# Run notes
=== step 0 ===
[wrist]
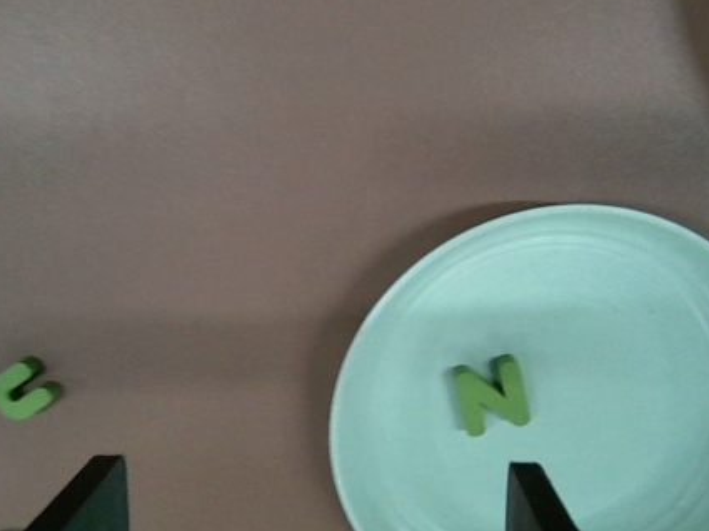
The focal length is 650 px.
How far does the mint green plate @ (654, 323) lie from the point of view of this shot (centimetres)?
28.5

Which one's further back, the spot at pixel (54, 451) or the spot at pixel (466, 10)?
spot at pixel (54, 451)

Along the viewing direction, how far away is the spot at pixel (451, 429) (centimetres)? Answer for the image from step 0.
29.9

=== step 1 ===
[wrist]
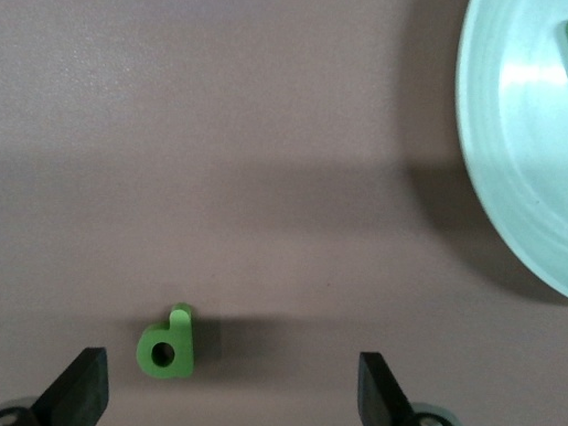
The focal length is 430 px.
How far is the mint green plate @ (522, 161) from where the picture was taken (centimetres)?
18.1

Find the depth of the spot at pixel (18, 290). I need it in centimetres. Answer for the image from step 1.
18.2

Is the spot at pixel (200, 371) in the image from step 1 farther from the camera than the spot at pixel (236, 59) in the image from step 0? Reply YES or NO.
NO

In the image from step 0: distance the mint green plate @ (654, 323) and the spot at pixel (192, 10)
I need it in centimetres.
23.9

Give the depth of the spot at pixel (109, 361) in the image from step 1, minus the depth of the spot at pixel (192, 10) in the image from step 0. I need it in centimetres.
-7.0

